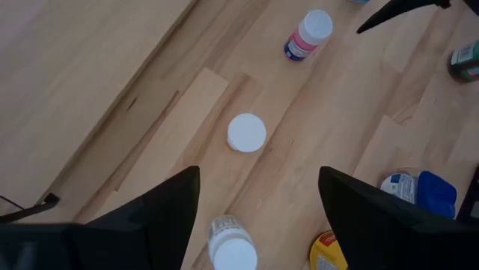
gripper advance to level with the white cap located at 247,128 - 0.169 meters
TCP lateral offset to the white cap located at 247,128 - left: 0.004 meters
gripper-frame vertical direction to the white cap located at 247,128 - down
